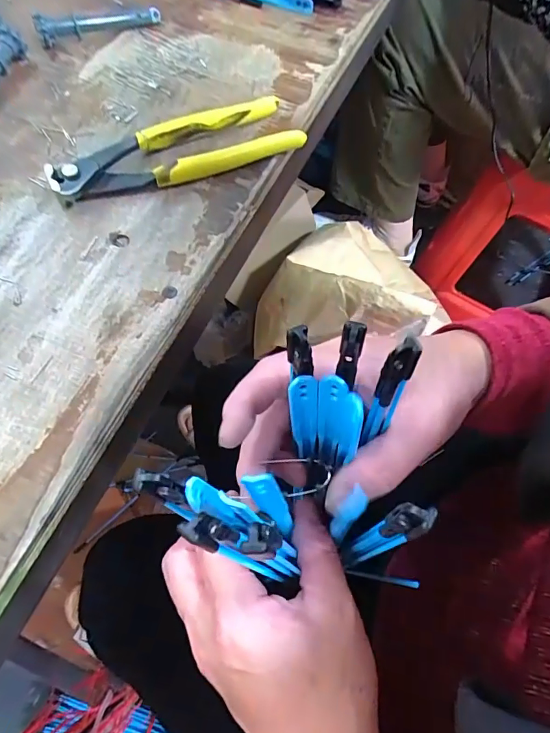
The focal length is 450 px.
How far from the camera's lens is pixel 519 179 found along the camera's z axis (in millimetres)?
781

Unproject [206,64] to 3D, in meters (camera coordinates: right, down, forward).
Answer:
(-0.055, -0.243, 0.370)

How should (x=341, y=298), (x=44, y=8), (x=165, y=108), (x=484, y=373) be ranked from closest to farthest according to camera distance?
(x=484, y=373), (x=165, y=108), (x=44, y=8), (x=341, y=298)

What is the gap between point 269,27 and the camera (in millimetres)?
395

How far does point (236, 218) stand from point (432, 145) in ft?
3.022

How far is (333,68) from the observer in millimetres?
366

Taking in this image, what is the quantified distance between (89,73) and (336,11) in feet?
0.744

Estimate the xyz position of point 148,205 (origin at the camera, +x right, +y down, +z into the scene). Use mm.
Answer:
(-81, -103, 291)

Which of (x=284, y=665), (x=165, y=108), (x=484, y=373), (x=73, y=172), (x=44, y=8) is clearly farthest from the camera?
(x=44, y=8)

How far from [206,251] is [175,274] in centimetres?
2.5

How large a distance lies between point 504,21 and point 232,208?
2.049 ft

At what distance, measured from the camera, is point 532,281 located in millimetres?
1296

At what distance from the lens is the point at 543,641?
0.162m

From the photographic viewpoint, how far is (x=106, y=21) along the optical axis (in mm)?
381

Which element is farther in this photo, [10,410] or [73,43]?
[73,43]

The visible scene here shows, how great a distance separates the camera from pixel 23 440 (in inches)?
8.55

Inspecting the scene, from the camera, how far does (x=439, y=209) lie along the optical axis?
134.2 centimetres

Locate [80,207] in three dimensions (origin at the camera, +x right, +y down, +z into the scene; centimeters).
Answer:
(-12.4, -10.1, 28.8)

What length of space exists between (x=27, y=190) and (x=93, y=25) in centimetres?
18.7

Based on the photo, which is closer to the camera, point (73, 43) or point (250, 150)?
point (250, 150)

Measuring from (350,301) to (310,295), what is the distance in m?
0.058

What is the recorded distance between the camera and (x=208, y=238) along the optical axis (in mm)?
279
